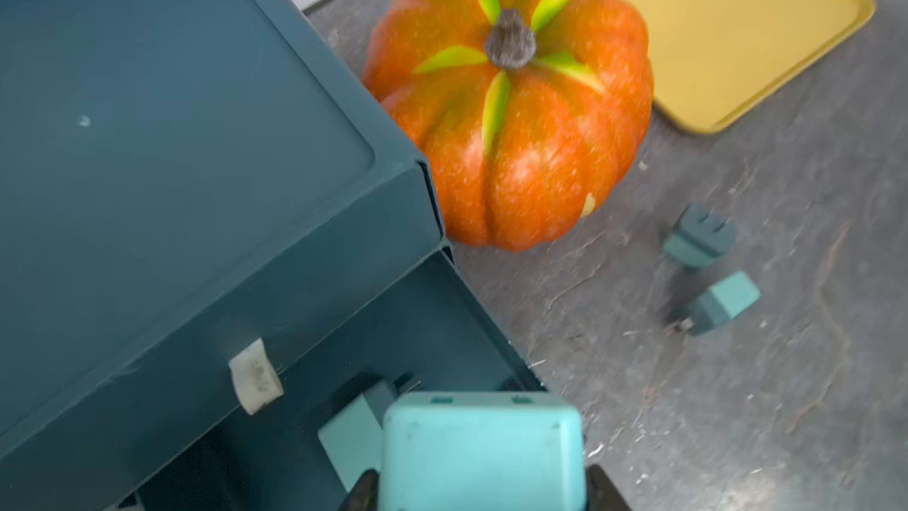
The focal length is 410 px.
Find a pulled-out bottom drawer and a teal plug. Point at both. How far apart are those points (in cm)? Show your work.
Pulled-out bottom drawer: at (242, 501), depth: about 23.7 cm
Teal plug: at (703, 236), depth: about 31.7 cm
Gap across the image: about 34.6 cm
Depth gap = 31.7 - 23.7 = 8.0 cm
Straight-line distance = sqrt(gap across the image^2 + depth gap^2) = sqrt(34.6^2 + 8.0^2) = 35.5 cm
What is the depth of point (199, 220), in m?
0.140
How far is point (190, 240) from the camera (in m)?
0.137
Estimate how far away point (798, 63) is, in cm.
41.4
